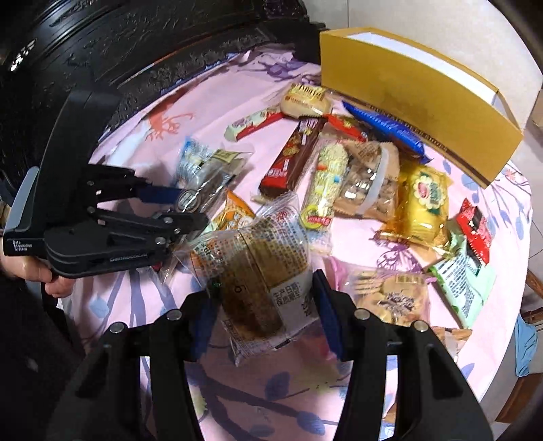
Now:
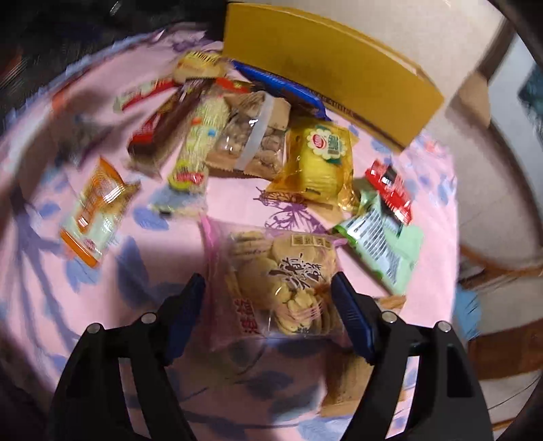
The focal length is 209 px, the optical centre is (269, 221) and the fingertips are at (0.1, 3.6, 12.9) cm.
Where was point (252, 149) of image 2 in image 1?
[372, 198]
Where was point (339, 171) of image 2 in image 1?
[438, 220]
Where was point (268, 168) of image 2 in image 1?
[382, 213]
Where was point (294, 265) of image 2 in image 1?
[396, 298]
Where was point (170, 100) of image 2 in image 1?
[293, 142]
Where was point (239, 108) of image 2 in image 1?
[358, 157]
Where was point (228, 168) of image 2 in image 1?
[351, 213]
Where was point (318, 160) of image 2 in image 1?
[422, 210]
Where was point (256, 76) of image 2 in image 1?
[364, 117]
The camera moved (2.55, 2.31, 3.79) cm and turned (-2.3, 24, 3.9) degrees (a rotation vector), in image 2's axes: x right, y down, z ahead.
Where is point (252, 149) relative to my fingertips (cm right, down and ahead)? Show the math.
Same point in image 1: (372, 198)
Lens distortion: small
Without the rotation = (372, 198) rotated by (2.3, -24, -3.9) degrees = (276, 189)
Parallax in y = 189 − 149 = 40 px
Pixels from centre = 189 − 221 = -32 px
Depth = (focal length × move down − pixels from centre × move ahead) / parallax = (209 × 2.31 − (-32) × 3.79) / 40 = (482.79 − (-121.28)) / 40 = 604.07 / 40 = 15.1 cm
Right of the camera ≈ -1.3 cm
Down from the camera ≈ -5.5 cm
Offset = (right, down, depth) − fingertips = (-1.3, -5.5, 15.1) − (0.1, 3.6, 12.9) = (-1.4, -9.1, 2.2) cm
If I closed now, would that point be between the fingertips? no
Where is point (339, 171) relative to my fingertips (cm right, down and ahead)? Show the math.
Same point in image 1: (438, 220)
Lens distortion: noticeable, but triangulation still works here
Without the rotation = (438, 220) rotated by (2.3, -24, -3.9) degrees = (324, 206)
Parallax in y = 206 − 171 = 35 px
Pixels from centre = 206 − 221 = -15 px
Depth = (focal length × move down − pixels from centre × move ahead) / parallax = (209 × 2.31 − (-15) × 3.79) / 35 = (482.79 − (-56.85)) / 35 = 539.64 / 35 = 15.4 cm
Right of the camera ≈ 5.5 cm
Down from the camera ≈ -3.9 cm
Offset = (right, down, depth) − fingertips = (5.5, -3.9, 15.4) − (0.1, 3.6, 12.9) = (5.4, -7.5, 2.5) cm
If I closed now, would that point be between the fingertips? no
